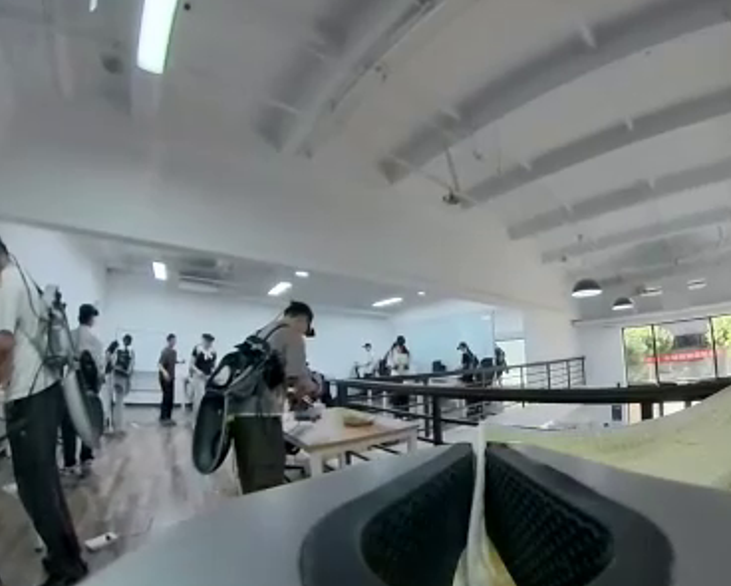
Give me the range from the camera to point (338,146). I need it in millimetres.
3500 millimetres
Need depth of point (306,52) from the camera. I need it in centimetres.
215 centimetres
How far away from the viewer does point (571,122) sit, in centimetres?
257 centimetres
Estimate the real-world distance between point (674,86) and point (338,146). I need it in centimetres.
378 centimetres
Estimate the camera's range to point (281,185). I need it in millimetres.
3227 millimetres
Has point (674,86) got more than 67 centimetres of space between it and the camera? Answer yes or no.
yes
